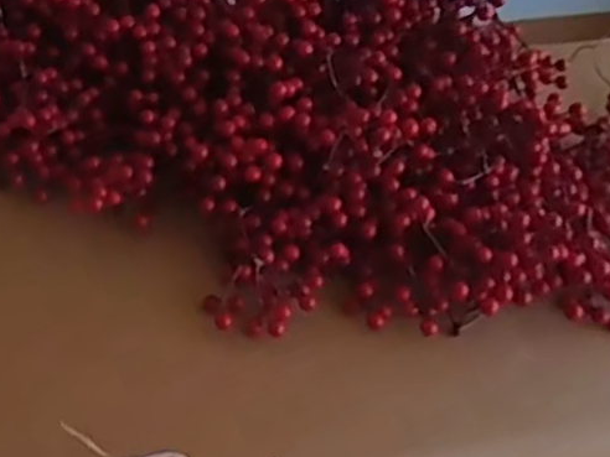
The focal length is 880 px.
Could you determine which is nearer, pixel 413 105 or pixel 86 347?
pixel 86 347

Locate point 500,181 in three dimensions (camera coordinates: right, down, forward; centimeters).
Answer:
(12.9, -3.2, 61.0)

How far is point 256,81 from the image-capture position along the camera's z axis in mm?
590

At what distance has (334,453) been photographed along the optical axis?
56.3cm

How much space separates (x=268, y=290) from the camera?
1.847 feet

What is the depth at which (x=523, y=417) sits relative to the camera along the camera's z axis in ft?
1.903

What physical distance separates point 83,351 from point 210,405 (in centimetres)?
8.6

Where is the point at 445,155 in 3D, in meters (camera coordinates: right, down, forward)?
(0.096, -0.051, 0.626)

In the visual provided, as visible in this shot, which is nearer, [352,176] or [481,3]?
[352,176]

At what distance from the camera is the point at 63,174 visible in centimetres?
59.4

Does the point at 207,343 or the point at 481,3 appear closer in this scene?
the point at 207,343

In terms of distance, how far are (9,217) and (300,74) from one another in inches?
8.78

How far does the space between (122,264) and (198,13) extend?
182 millimetres

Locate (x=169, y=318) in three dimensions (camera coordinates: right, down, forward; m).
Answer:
(-0.087, 0.057, 0.564)

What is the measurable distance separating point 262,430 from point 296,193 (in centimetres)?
15.2

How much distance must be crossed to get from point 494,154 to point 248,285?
19.7cm

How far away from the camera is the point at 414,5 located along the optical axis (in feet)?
2.125

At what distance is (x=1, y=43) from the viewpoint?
60.4 cm

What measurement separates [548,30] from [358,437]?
44.20 inches

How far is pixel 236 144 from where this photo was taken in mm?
575

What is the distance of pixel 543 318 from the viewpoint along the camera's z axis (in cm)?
59.1
